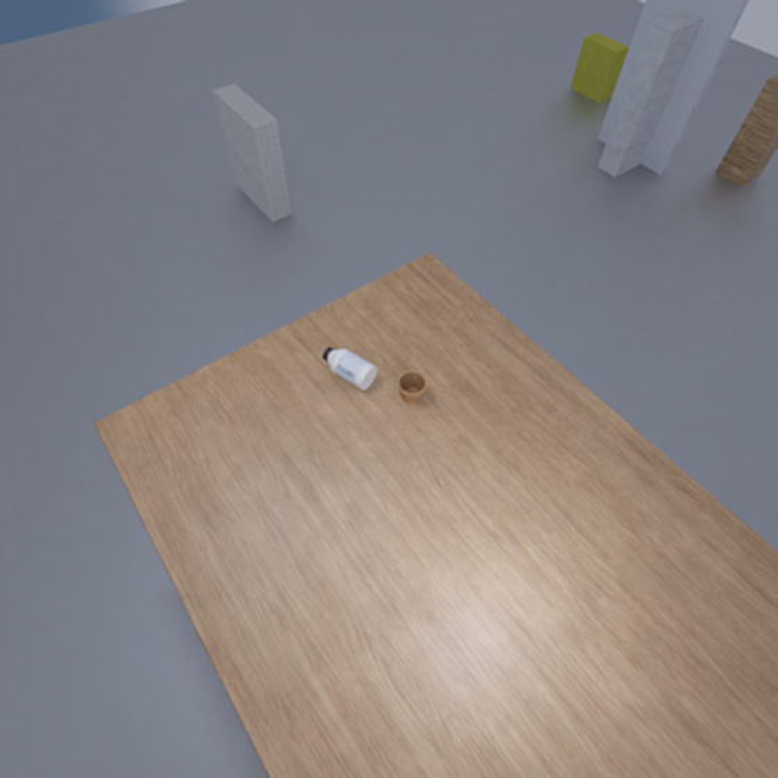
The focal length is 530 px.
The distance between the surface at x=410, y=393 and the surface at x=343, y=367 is 0.150 metres.
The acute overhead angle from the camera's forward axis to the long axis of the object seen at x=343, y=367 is 55°.
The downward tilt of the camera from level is 55°.
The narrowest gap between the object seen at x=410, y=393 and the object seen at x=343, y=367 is 0.055 metres.
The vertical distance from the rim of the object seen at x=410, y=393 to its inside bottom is 0.042 metres.
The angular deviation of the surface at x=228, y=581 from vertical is 90°.
